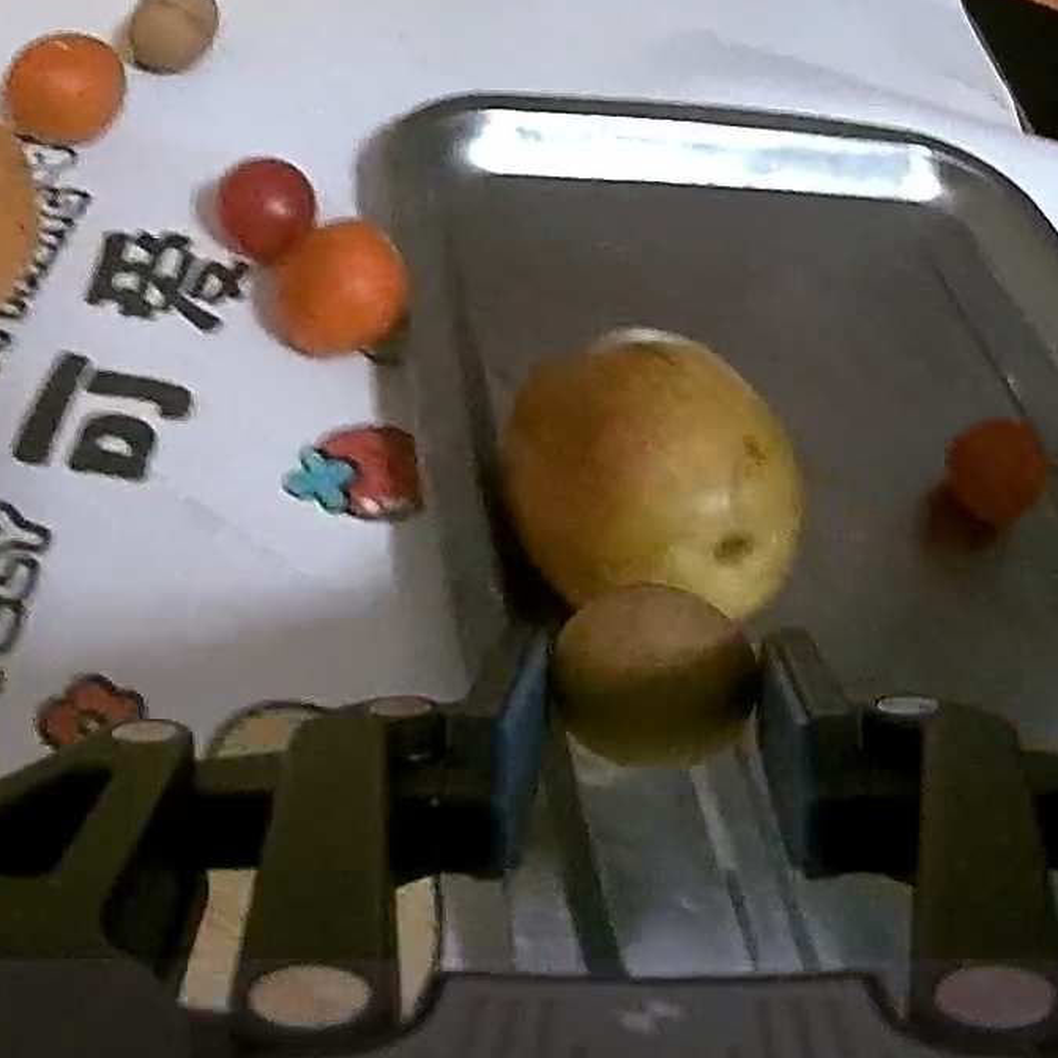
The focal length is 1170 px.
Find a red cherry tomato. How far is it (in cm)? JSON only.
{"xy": [260, 210], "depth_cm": 26.4}
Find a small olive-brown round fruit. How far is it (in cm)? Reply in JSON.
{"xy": [655, 672], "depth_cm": 15.1}
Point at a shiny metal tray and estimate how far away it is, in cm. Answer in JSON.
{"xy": [882, 281], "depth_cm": 34.0}
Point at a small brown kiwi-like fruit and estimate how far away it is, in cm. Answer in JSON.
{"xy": [172, 24], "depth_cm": 30.9}
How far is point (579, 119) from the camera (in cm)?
33.6
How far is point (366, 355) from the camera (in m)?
0.261
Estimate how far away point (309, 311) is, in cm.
24.3
